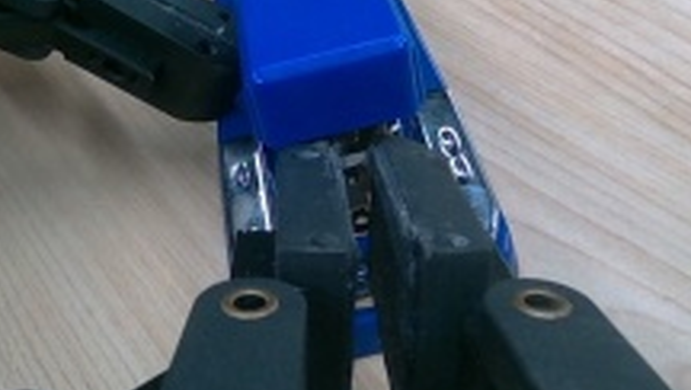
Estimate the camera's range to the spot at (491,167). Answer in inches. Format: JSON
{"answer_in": 6.4}
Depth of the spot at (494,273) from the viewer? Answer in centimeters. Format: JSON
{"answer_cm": 7.4}
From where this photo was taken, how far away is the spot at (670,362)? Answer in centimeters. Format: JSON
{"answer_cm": 13.1}
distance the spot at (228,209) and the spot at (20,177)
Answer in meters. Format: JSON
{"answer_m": 0.075}
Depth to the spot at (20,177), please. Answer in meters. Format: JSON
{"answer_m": 0.182}
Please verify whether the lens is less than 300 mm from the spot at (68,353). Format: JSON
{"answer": true}
